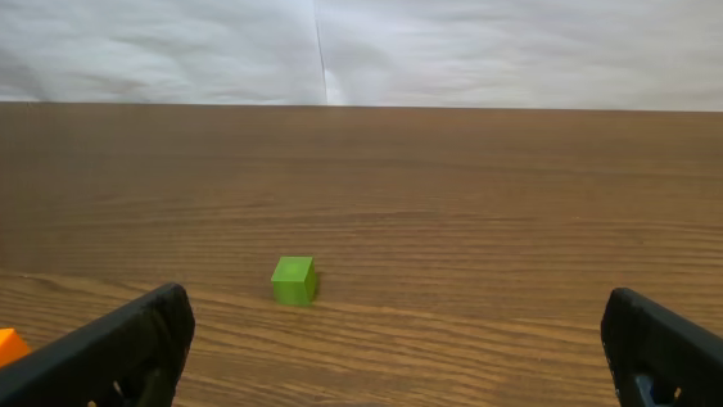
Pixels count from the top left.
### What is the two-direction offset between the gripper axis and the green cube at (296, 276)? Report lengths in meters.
left 0.080 m, down 0.144 m

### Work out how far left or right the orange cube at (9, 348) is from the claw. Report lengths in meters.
left 0.211 m

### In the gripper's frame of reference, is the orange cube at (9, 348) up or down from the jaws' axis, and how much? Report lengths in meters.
down 0.114 m

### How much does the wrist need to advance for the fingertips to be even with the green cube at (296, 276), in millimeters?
175 mm

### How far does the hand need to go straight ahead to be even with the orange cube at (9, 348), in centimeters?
8.0 cm

